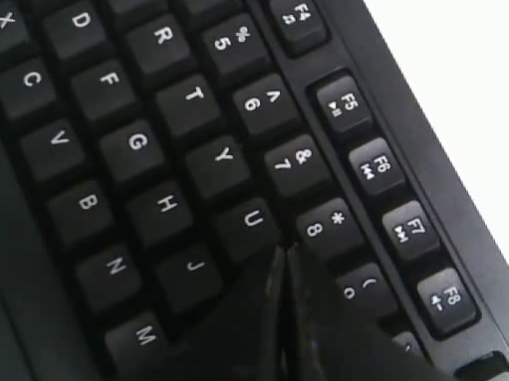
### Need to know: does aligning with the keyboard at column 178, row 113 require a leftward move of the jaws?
Yes

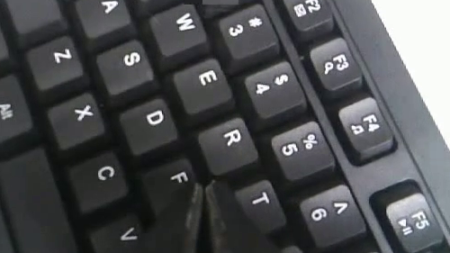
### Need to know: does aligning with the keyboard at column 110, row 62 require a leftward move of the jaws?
Yes

